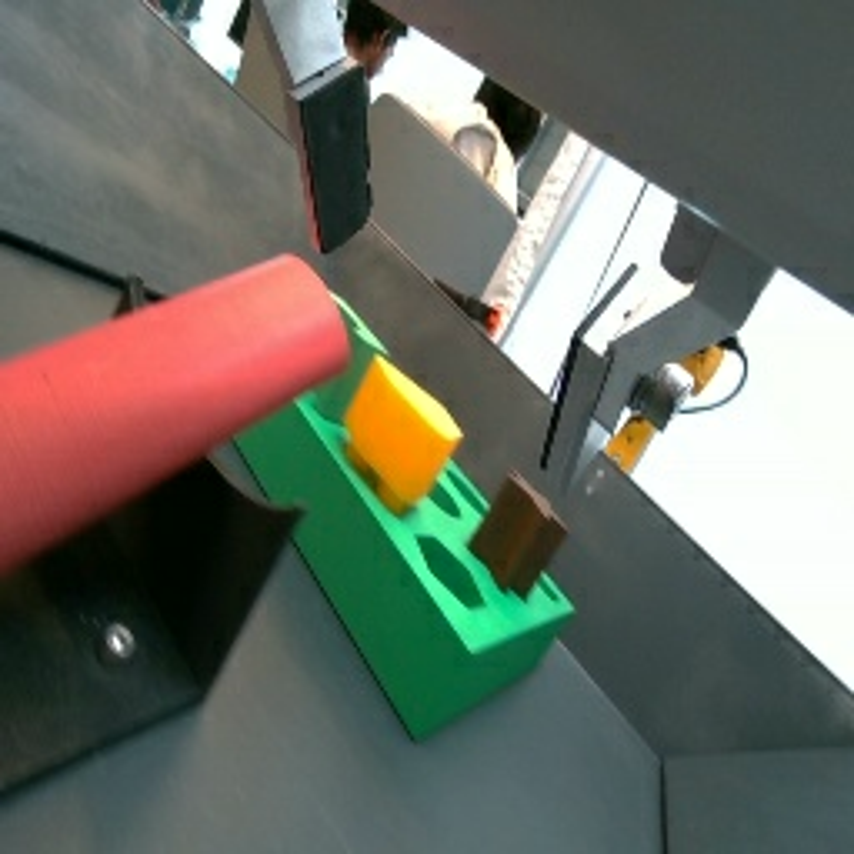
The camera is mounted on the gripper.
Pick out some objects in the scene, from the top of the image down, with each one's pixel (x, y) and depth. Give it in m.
1. red cylinder: [95, 418], 0.162 m
2. yellow block: [401, 435], 0.315 m
3. brown block: [518, 535], 0.359 m
4. green block with holes: [425, 615], 0.279 m

